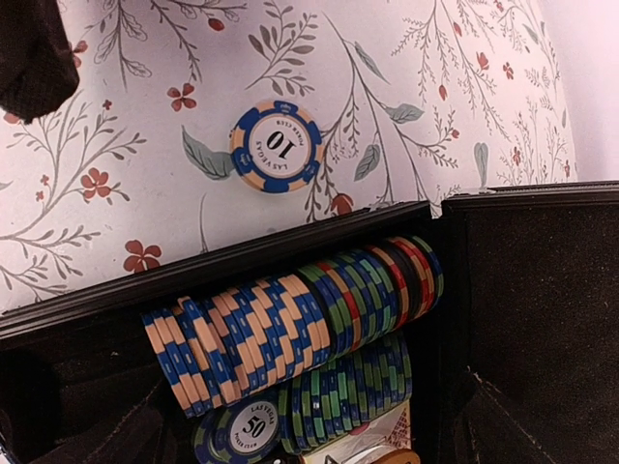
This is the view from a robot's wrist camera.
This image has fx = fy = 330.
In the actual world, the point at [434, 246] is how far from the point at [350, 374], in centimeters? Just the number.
6.5
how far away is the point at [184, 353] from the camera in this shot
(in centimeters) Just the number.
8.8
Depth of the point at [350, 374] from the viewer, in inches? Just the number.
4.9
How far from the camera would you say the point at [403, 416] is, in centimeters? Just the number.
15.5
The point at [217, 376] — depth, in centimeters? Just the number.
8.9
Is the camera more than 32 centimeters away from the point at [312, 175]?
no
